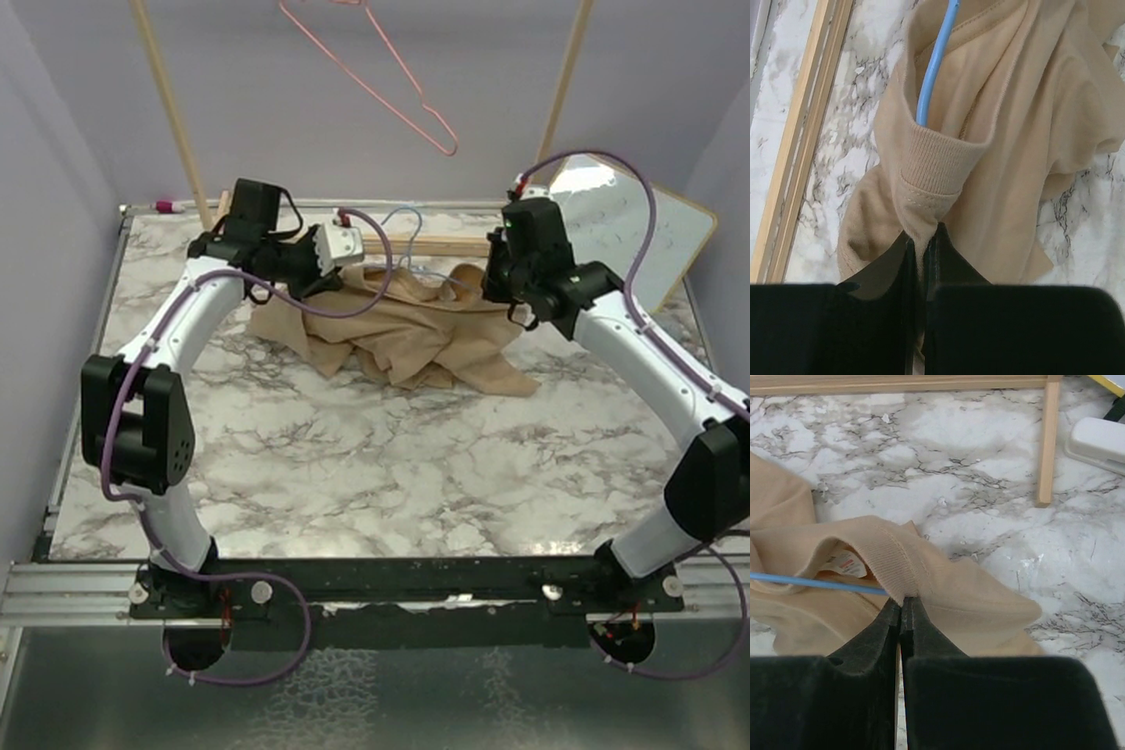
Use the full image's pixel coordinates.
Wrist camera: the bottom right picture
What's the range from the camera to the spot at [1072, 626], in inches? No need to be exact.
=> The z-distance from the camera to the spot at [1072, 626] is 13 inches.
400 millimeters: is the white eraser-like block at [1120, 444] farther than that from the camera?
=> No.
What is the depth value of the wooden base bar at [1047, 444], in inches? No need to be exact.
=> The camera sees the wooden base bar at [1047, 444] at a depth of 12 inches.
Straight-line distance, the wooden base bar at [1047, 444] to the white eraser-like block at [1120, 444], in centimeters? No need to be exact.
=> The actual distance between the wooden base bar at [1047, 444] and the white eraser-like block at [1120, 444] is close to 6 centimeters.
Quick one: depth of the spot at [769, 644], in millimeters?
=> The camera is separated from the spot at [769, 644] by 371 millimeters.
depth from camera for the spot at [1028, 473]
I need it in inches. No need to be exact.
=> The estimated depth of the spot at [1028, 473] from the camera is 13 inches.
